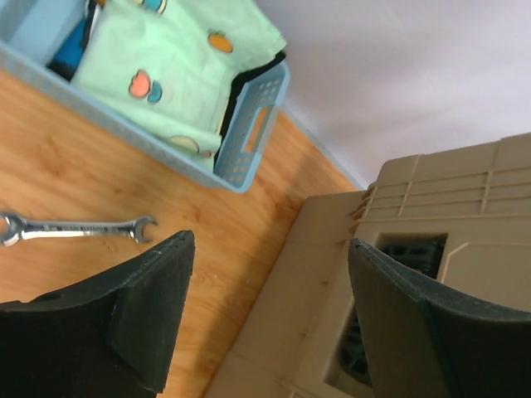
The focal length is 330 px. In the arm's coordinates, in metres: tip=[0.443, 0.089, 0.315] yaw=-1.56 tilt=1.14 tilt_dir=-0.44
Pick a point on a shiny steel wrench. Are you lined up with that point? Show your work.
Shiny steel wrench: at (21, 228)
Spot straight below the gripper: (90, 230)
Gap right in the image ≈ -0.064 m
Gap up in the image ≈ 0.001 m
Image right, in the arm's axes = (cos(yaw), sin(yaw)) = (cos(-1.56), sin(-1.56)) = (0.011, -1.000)
Image up, in the arm's axes = (-sin(yaw), cos(yaw)) = (1.000, 0.011)
Move = gap right × image right + gap up × image up = -0.064 × (0.011, -1.000) + 0.001 × (1.000, 0.011) = (0.000, 0.064) m
Target = tip + move = (0.443, 0.089) + (0.000, 0.064) = (0.443, 0.153) m
Distance to move = √(0.000² + 0.064²) = 0.064 m
Lined up (within 0.02 m)? 0.064 ≥ 0.02, so no
